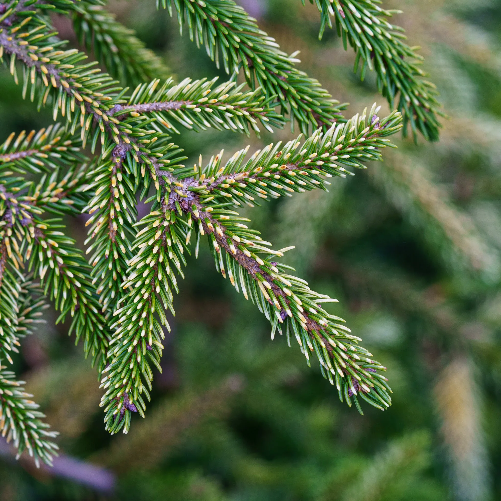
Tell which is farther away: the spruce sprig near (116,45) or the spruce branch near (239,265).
spruce sprig

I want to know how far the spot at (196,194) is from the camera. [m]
0.214

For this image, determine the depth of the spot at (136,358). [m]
0.208

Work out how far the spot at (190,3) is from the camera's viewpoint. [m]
0.226

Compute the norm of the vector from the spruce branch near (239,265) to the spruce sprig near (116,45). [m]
0.116

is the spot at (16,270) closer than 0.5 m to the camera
yes

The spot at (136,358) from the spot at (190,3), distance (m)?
0.120

